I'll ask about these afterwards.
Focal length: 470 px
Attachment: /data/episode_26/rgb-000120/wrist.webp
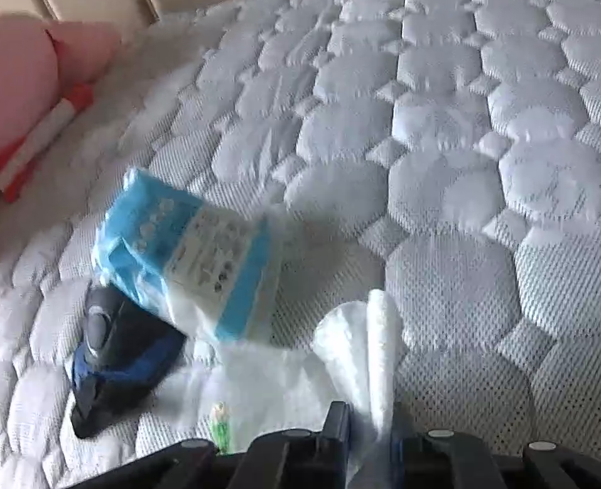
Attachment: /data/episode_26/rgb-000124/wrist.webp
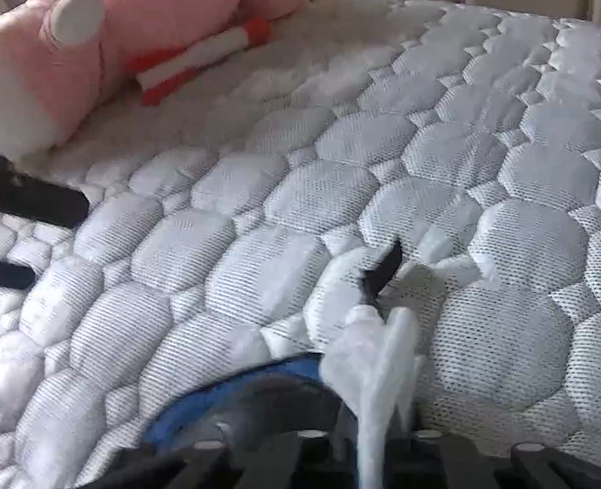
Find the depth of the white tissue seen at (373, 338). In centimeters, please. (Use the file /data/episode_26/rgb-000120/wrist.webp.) Maybe 13.3 centimeters.
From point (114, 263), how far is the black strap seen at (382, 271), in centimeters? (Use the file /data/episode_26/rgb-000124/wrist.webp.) Just about 19.2 centimeters.
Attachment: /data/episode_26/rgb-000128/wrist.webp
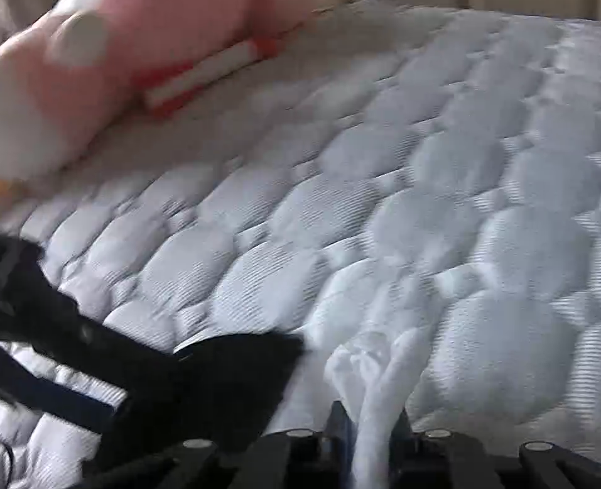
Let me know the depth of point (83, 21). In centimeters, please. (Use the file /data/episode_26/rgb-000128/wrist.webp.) Approximately 36.4 centimeters.
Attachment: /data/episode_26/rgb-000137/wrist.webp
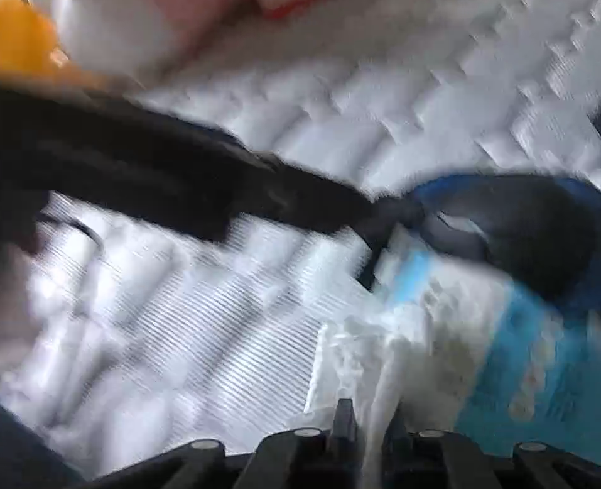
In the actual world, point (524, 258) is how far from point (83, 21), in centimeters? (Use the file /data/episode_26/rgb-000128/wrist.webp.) I'd say 41.3 centimeters.
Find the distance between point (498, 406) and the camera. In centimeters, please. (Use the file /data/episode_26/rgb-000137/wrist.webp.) It's about 13.5 centimeters away.
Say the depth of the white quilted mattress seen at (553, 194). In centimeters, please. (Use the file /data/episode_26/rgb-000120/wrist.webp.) About 24.4 centimeters from the camera.
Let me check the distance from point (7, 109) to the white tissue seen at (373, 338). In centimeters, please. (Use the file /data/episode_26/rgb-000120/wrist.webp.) Estimated: 53.8 centimeters.
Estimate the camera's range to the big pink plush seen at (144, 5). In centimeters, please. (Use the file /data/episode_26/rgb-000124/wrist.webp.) I'd say 43.0 centimeters.
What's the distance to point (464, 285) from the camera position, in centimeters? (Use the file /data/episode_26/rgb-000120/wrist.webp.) Looks like 23.0 centimeters.
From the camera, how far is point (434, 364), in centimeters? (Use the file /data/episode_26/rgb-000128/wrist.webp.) 21.9 centimeters, roughly.
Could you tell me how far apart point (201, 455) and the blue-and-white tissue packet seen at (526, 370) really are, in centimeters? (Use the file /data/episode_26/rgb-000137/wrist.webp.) Looks like 11.3 centimeters.
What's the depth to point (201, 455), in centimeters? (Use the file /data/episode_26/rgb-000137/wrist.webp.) I'd estimate 8.1 centimeters.
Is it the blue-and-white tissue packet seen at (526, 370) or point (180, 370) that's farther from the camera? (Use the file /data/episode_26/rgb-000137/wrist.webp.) Point (180, 370) lies farther out.
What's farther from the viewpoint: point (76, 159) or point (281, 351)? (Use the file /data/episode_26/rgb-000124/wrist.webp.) Probably point (76, 159).
